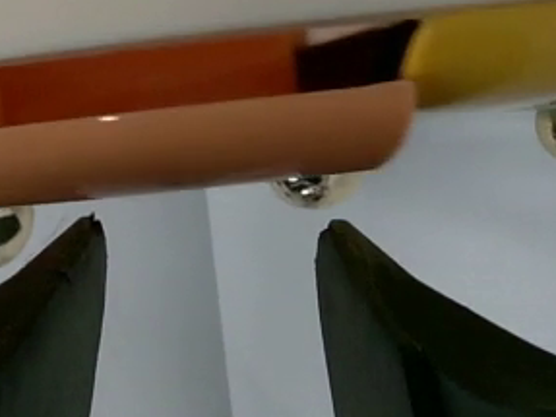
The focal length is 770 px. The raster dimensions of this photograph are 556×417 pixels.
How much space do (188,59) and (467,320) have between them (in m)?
0.053

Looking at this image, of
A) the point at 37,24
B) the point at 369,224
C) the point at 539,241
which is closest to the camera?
the point at 37,24

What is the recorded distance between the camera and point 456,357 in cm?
8.2

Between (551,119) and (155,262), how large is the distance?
700mm

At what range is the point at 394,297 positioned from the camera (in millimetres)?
102

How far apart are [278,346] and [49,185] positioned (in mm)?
598

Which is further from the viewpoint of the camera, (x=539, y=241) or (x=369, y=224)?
(x=369, y=224)

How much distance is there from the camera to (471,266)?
0.368 metres

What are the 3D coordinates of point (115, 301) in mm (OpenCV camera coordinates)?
(-182, 102, 856)

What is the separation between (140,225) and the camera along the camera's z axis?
33.47 inches

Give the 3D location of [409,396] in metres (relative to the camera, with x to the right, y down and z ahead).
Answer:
(0.013, 0.019, 0.080)

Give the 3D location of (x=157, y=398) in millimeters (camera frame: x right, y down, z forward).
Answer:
(-140, 216, 897)

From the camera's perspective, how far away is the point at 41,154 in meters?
0.061

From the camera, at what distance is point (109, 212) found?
2.743ft

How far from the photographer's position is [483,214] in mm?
352

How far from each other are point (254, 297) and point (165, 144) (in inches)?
25.19

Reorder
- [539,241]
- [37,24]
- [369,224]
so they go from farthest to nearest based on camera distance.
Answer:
[369,224] → [539,241] → [37,24]

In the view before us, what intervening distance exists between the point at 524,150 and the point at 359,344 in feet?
0.765

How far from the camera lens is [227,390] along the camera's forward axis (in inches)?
36.41

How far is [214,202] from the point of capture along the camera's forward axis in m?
0.765

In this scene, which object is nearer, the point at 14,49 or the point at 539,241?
the point at 14,49

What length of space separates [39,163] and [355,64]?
27 mm
